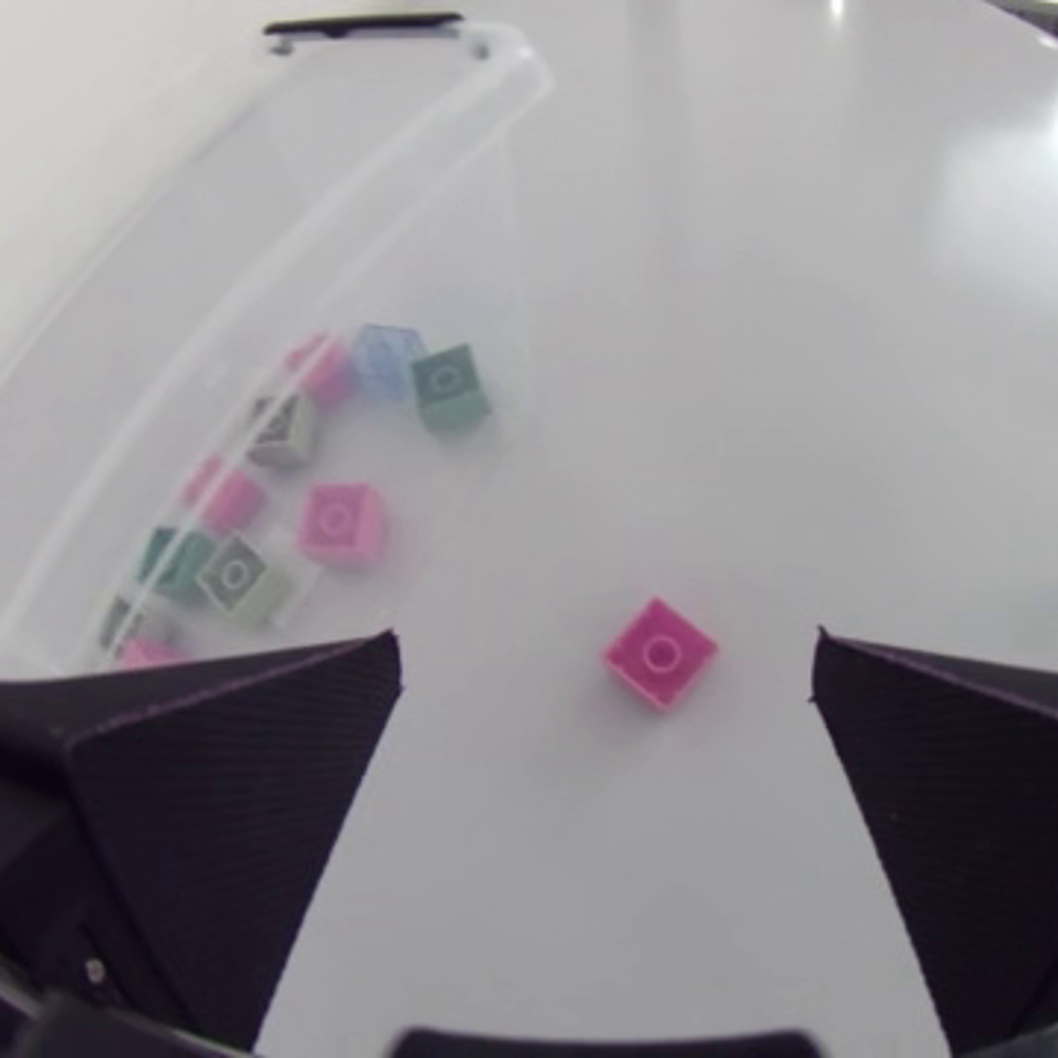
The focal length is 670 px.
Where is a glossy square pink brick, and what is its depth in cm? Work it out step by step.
Location: (662, 650)
Edge pixels: (633, 686), (686, 620)
Span in the image = √((686 - 633)² + (686 - 620)²) = 85 px
True span ≈ 3.2 cm
Distance = focal length · true span / span in the image = 670 · 3.2 / 85 = 25.2 cm
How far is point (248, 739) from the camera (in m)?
0.062
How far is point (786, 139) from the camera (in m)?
0.408
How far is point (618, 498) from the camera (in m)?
0.290
